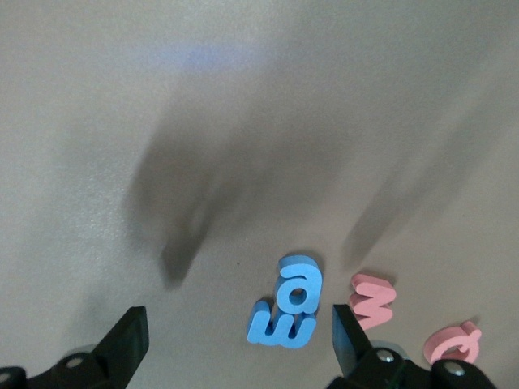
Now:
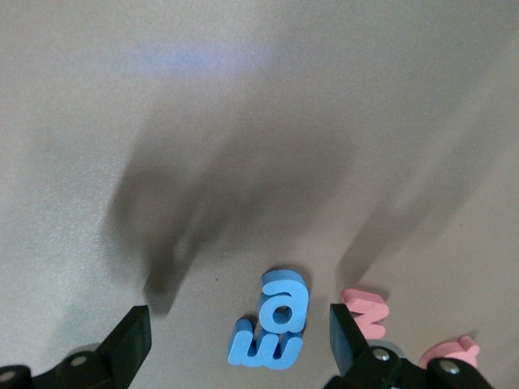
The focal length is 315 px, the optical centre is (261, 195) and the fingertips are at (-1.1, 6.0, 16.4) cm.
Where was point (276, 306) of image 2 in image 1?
[292, 288]
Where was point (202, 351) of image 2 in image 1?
[223, 330]
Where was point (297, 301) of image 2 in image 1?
[311, 284]
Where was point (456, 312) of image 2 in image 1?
[459, 298]
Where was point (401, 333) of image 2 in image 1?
[407, 317]
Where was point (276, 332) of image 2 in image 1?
[291, 313]
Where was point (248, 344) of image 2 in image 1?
[266, 323]
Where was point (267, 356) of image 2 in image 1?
[282, 335]
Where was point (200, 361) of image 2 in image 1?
[221, 339]
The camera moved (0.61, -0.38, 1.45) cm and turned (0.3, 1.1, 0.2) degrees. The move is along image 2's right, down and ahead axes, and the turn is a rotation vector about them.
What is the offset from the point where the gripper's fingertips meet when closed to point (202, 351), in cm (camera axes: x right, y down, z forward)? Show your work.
Same point in image 1: (223, 330)
Lens distortion: small
Corrected for the turn = (223, 330) rotated by (-0.3, -1.1, -0.2) degrees = (217, 332)
Disparity in y = 332 - 351 = -19 px
Pixels from centre = 332 - 195 = 137 px
Depth = (focal length * move down - pixels from centre * move ahead) / disparity = (315 * (-0.38) - 137 * 1.45) / (-19) = (-119.7 - 198.65) / (-19) = -318.35 / (-19) = 16.8 cm
Right of the camera = (x - centre x) * depth / focal length = (202 - 261) * 16.8 / 315 = -3.1 cm
Down from the camera = (y - centre y) * depth / focal length = (351 - 195) * 16.8 / 315 = 8.3 cm
Offset = (right, down, depth) - fingertips = (-3.1, 8.3, 16.8) - (-1.1, 6.0, 16.4) = (-2.0, 2.3, 0.4) cm
Would closing now pinch that exact spot? no
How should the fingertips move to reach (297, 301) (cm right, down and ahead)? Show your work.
Same point in image 1: (311, 284)
Lens distortion: small
Corrected for the turn = (311, 284) rotated by (-0.3, -1.1, -0.2) degrees = (305, 285)
Disparity in y = 285 - 301 = -16 px
Pixels from centre = 285 - 195 = 90 px
Depth = (focal length * move down - pixels from centre * move ahead) / disparity = (315 * (-0.38) - 90 * 1.45) / (-16) = (-119.7 - 130.5) / (-16) = -250.2 / (-16) = 15.6 cm
Right of the camera = (x - centre x) * depth / focal length = (297 - 261) * 15.6 / 315 = 1.8 cm
Down from the camera = (y - centre y) * depth / focal length = (301 - 195) * 15.6 / 315 = 5.2 cm
Offset = (right, down, depth) - fingertips = (1.8, 5.2, 15.6) - (-1.1, 6.0, 16.4) = (2.9, -0.8, -0.8) cm
Would closing now pinch that exact spot? maybe
